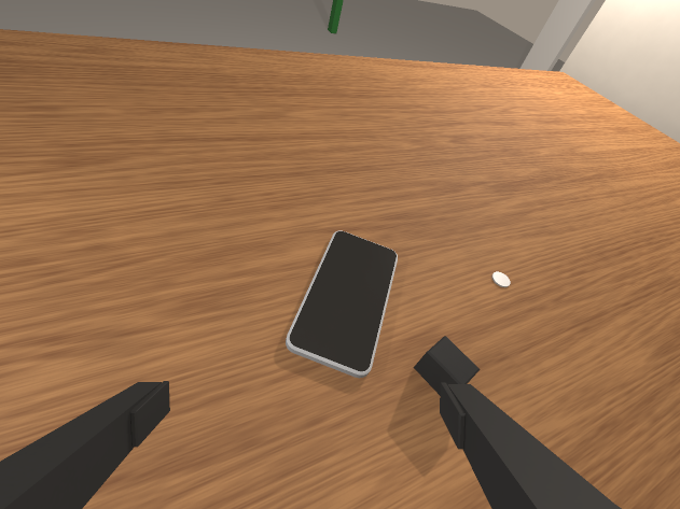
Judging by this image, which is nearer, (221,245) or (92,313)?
(92,313)

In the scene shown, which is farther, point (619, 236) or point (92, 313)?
point (619, 236)

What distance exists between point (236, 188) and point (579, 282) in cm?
39.4

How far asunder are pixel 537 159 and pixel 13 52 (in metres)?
0.759

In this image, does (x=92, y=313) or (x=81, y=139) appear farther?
(x=81, y=139)

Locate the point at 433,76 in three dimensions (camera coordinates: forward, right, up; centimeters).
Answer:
(76.0, 19.5, 37.1)

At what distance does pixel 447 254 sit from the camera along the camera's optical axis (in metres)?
0.393

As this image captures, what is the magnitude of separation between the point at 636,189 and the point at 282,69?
63.0 centimetres

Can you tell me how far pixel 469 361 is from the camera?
273 millimetres

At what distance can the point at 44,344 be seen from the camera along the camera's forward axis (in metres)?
0.239

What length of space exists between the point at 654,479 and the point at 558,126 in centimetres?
66.2

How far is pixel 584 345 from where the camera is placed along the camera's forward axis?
0.351m

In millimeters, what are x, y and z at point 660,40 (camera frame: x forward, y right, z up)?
(848, 744, 499)

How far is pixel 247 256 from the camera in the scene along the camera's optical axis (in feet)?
1.073

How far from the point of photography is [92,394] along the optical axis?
22.6 cm

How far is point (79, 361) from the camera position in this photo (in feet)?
0.778

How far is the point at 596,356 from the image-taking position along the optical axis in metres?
0.345
